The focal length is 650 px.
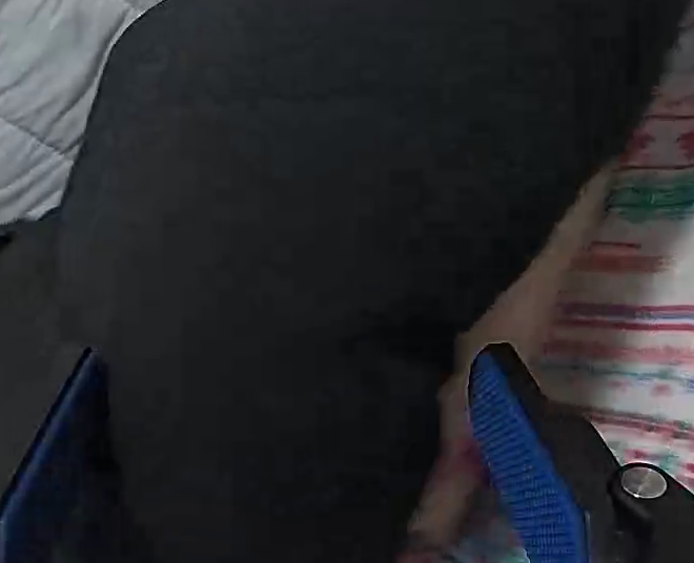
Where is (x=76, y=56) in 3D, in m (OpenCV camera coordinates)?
(-0.233, -0.190, 0.503)

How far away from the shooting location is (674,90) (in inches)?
8.35

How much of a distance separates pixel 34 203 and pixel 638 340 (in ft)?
1.568

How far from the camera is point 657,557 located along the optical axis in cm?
6.7

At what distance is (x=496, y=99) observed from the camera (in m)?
0.137

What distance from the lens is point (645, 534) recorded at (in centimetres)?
7.2

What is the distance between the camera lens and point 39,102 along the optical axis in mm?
495

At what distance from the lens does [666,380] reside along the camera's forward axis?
0.576 ft

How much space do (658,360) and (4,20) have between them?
0.549m

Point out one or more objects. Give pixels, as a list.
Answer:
- coat [414,36]

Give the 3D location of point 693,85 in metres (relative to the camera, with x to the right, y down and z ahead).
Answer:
(0.127, -0.066, 0.205)

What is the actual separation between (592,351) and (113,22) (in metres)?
0.487

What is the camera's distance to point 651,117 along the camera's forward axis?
0.715 feet

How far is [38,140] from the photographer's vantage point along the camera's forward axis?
0.498 meters
